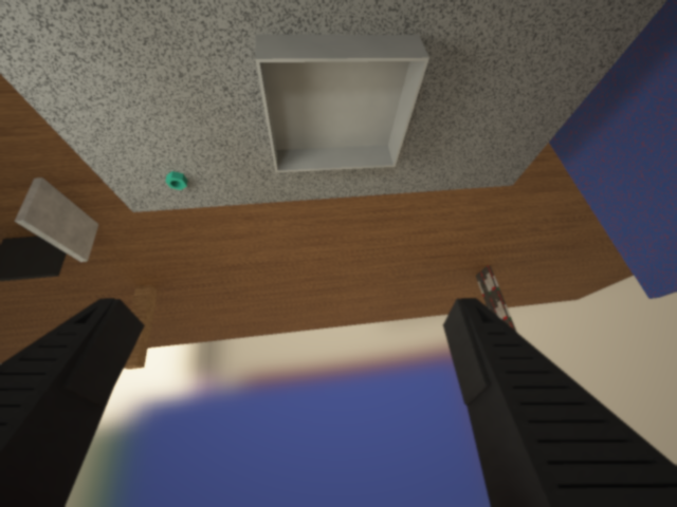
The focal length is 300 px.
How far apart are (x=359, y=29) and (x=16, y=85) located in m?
0.372

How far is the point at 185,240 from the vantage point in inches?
80.59

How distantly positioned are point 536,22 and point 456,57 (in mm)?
86

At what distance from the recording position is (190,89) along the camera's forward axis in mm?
346

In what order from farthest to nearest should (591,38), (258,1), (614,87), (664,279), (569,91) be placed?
(614,87) > (664,279) > (569,91) > (591,38) > (258,1)

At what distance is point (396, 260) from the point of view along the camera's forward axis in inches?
109.02

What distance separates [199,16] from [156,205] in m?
0.326

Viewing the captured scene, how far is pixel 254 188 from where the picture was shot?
1.664ft

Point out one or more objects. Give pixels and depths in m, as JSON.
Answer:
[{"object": "tray", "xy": [339, 97], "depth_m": 0.375}, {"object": "nut", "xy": [177, 181], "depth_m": 0.469}]

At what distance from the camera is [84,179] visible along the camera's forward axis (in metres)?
1.465

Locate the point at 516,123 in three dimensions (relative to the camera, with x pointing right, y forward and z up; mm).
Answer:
(271, 451, 199)

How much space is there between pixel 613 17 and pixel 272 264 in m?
2.393

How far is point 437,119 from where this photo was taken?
428 mm

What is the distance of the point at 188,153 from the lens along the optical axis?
1.399 feet

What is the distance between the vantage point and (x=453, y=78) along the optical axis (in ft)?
1.230

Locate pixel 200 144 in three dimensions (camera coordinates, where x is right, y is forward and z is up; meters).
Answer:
(-0.193, 0.414, 0.153)

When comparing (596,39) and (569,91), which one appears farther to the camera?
(569,91)

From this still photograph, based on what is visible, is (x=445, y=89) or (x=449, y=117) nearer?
(x=445, y=89)
